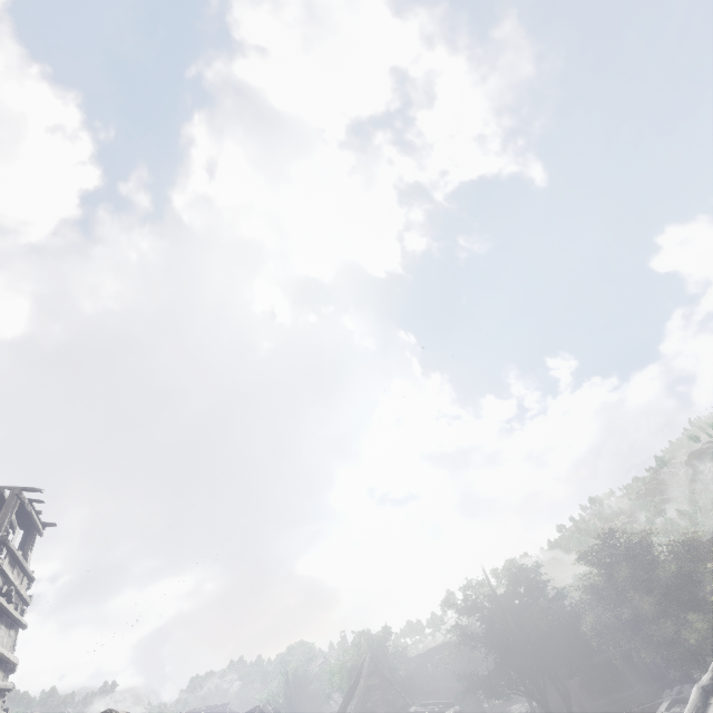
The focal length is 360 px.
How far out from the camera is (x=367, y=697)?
21375 mm

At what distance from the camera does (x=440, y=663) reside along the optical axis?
37.5 metres

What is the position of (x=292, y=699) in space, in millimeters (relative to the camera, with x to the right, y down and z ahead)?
(-9142, 48888, 50875)

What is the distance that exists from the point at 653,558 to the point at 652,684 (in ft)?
40.5

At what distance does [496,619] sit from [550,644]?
12.8 ft

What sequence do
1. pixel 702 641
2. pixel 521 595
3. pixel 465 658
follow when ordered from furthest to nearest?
pixel 465 658, pixel 521 595, pixel 702 641

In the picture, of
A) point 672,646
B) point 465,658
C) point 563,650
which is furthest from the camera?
point 465,658

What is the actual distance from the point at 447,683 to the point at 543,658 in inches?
599

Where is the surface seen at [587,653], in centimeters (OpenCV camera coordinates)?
(1688, 2168, 2603)

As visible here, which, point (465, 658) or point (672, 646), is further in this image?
point (465, 658)

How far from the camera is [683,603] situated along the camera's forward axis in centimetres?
2244

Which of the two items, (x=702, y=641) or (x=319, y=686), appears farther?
(x=319, y=686)

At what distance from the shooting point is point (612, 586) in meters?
25.1

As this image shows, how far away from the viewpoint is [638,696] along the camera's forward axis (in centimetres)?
2689

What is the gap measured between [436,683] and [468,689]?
13.0 m

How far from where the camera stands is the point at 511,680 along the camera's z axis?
86.3ft

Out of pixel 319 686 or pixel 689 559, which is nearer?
pixel 689 559

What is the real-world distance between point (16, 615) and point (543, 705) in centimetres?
3200

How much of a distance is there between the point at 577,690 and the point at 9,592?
29.4 metres

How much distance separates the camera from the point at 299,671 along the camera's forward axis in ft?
177

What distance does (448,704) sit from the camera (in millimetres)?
25641

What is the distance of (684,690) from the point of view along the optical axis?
56.4 feet

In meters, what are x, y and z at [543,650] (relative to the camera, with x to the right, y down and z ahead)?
(14.05, 22.10, 26.84)
